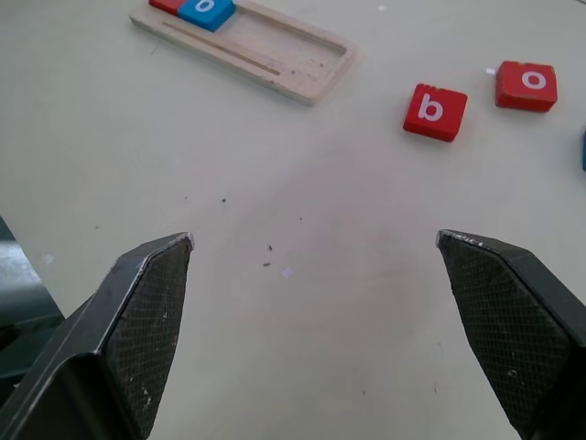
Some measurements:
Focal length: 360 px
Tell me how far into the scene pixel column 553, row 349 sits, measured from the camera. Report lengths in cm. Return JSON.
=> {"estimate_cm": 6}
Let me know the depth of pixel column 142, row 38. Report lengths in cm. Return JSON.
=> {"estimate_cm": 28}
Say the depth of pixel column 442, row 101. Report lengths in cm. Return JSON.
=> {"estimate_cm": 21}
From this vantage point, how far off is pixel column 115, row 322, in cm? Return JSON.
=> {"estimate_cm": 6}
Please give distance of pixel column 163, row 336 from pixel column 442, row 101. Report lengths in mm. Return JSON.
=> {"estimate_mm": 203}
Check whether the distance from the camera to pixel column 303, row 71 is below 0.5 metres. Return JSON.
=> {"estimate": true}
